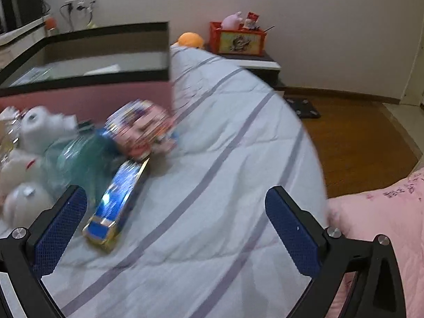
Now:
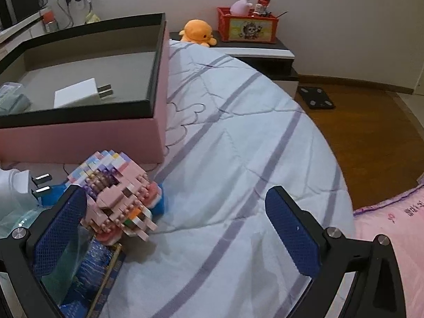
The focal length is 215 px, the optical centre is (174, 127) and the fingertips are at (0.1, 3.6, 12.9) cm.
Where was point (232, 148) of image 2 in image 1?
[222, 110]
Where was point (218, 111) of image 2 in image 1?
[212, 88]
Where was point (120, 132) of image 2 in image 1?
[141, 93]
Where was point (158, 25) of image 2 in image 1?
[163, 30]
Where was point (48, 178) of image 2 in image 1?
[89, 122]
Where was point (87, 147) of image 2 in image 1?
[117, 103]
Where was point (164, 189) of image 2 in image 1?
[177, 128]
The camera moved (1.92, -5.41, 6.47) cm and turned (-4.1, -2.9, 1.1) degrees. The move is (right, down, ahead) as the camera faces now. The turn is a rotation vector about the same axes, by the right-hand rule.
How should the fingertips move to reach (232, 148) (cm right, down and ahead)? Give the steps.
In image 1: (222, 110)
Lens distortion: small
Corrected for the turn = (222, 110) rotated by (4.1, 2.9, -1.1) degrees = (234, 93)
Shift in y = 93 − 148 = -55 px
Pixels from centre = 93 − 127 = -34 px
Depth = (focal length × move down − pixels from centre × move ahead) / shift = (215 × (-5.41) − (-34) × 6.47) / (-55) = (-1163.15 − (-219.98)) / (-55) = -943.17 / (-55) = 17.1 cm
Right of the camera ≈ 4.8 cm
Down from the camera ≈ 1.8 cm
Offset = (right, down, depth) − fingertips = (4.8, 1.8, 17.1) − (0.1, 3.6, 12.9) = (4.7, -1.8, 4.2) cm
Between the fingers? no
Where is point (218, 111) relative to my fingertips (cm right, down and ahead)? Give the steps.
In image 1: (212, 88)
Lens distortion: small
Corrected for the turn = (212, 88) rotated by (4.1, 2.9, -1.1) degrees = (223, 71)
Shift in y = 71 − 111 = -40 px
Pixels from centre = 71 − 127 = -56 px
Depth = (focal length × move down − pixels from centre × move ahead) / shift = (215 × (-5.41) − (-56) × 6.47) / (-40) = (-1163.15 − (-362.32)) / (-40) = -800.83 / (-40) = 20.0 cm
Right of the camera = (x − centre x) × depth / focal length = (218 − 174) × 20.0 / 215 = 4.1 cm
Down from the camera = (y − centre y) × depth / focal length = (111 − 127) × 20.0 / 215 = -1.5 cm
Offset = (right, down, depth) − fingertips = (4.1, -1.5, 20.0) − (0.1, 3.6, 12.9) = (4.0, -5.1, 7.1) cm
Between the fingers? no
